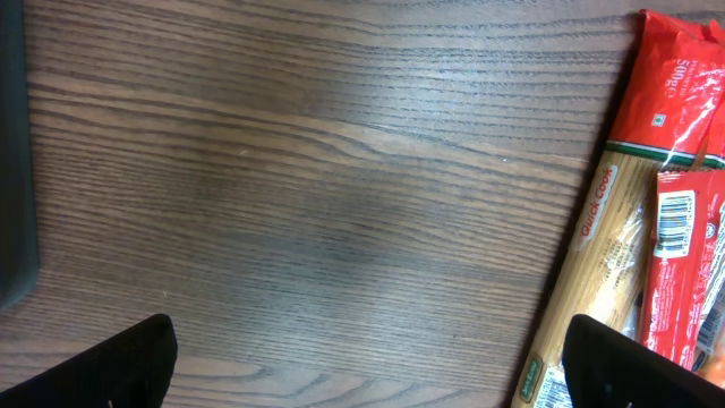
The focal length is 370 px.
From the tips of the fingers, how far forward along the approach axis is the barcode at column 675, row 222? 3.2 in.
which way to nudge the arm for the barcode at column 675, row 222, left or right Right.
